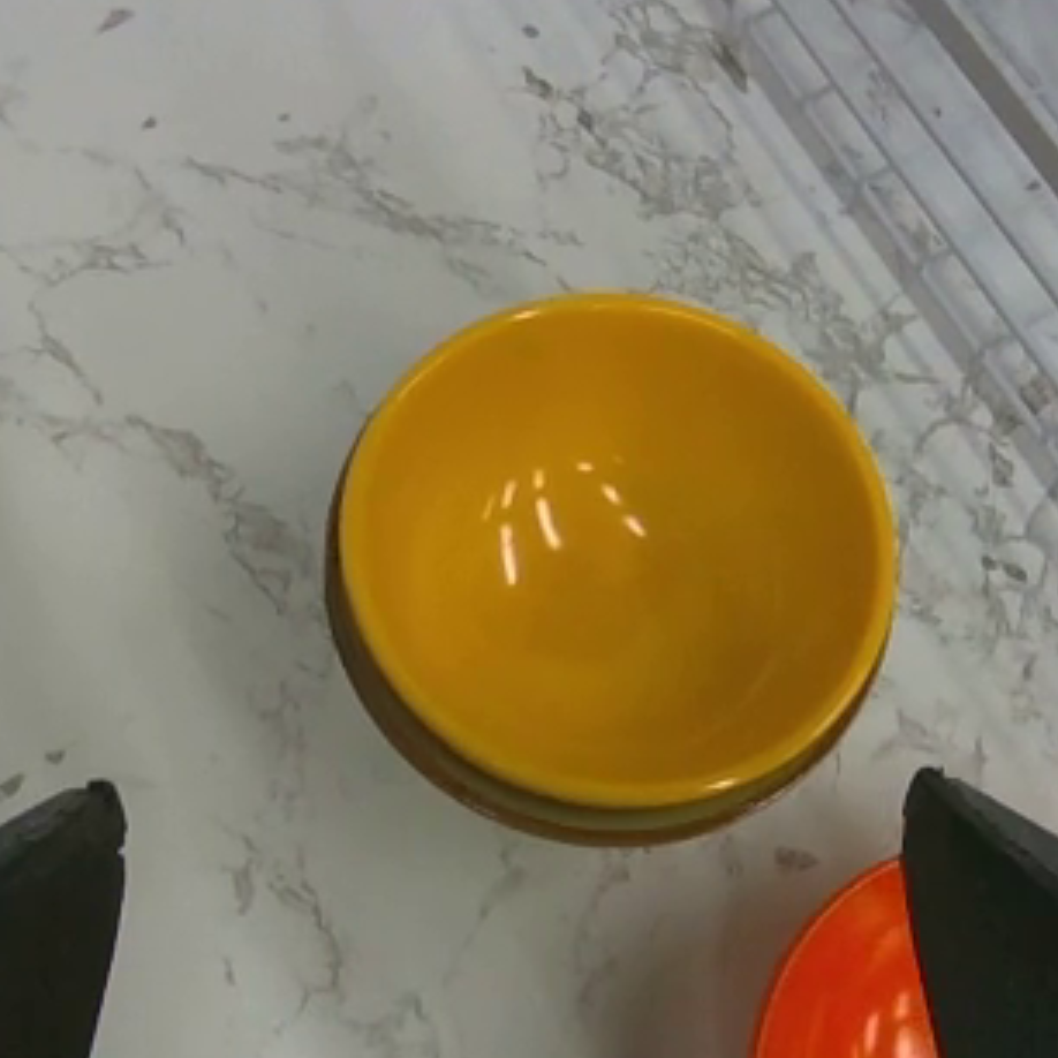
**Can I get the width of the yellow-orange bowl?**
around 0.110 m

